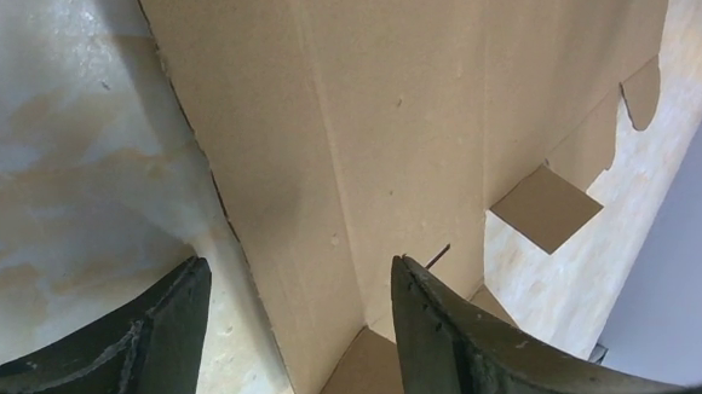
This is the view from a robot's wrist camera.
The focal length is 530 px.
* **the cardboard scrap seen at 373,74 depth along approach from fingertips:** 2.3 inches
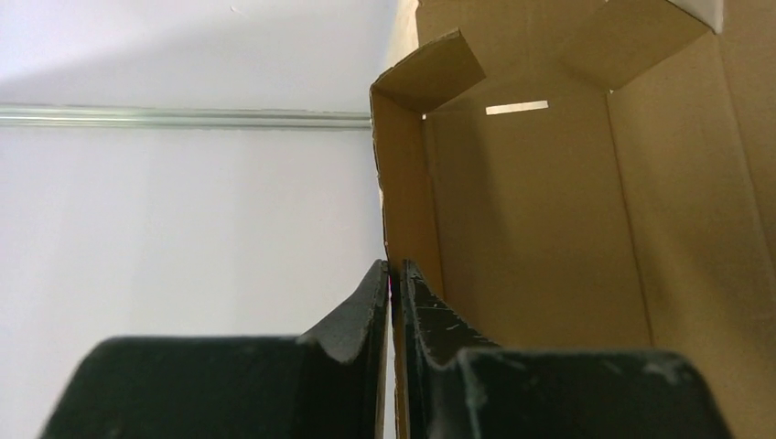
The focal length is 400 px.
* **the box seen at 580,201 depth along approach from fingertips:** 2.0 inches
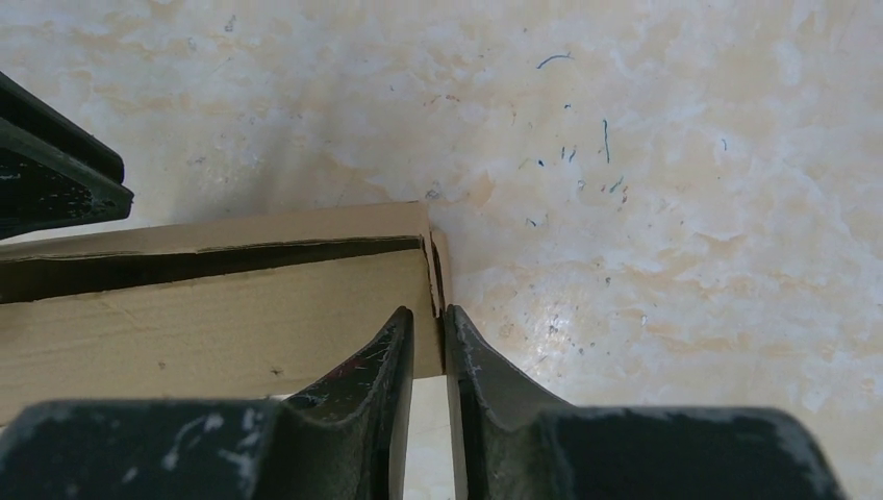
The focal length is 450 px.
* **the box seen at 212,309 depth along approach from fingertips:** 0.6 inches
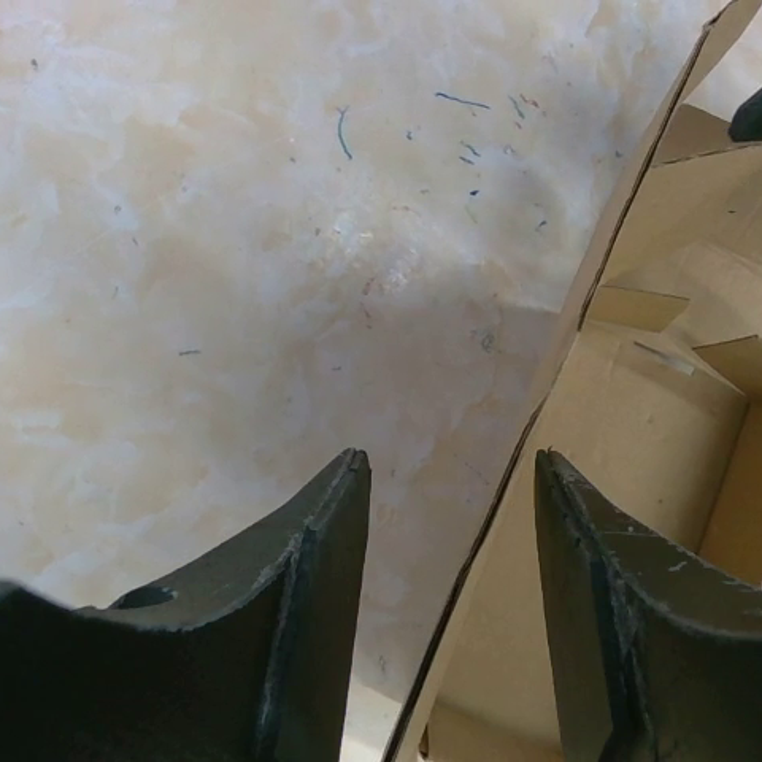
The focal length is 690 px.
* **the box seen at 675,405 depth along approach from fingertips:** 4.5 inches
